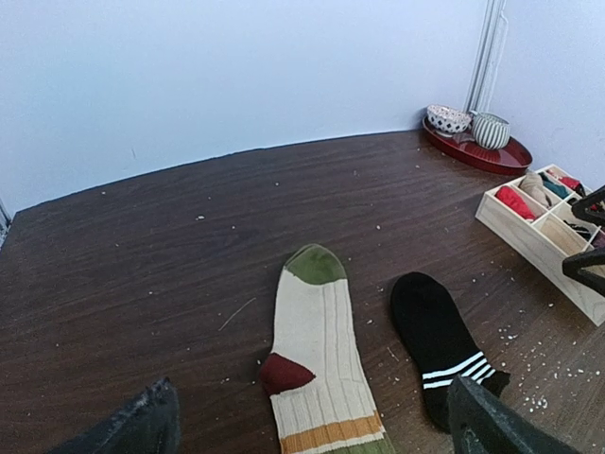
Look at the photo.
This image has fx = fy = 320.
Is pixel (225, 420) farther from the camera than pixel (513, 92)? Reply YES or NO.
NO

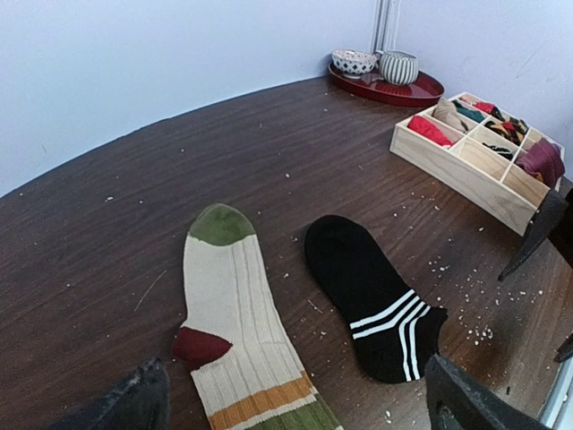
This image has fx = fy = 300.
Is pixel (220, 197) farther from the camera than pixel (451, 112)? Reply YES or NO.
NO

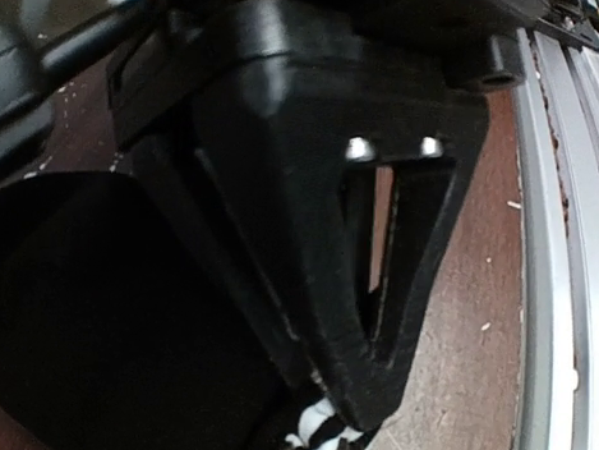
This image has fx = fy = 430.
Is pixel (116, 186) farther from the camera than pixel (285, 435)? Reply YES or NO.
YES

